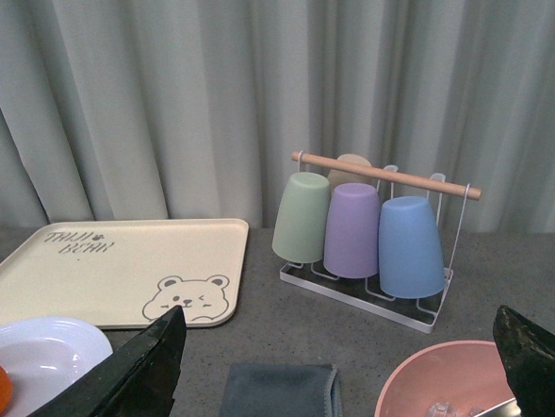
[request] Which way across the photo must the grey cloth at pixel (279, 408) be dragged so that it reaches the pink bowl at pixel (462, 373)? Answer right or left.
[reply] right
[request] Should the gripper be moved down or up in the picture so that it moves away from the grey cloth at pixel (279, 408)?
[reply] up
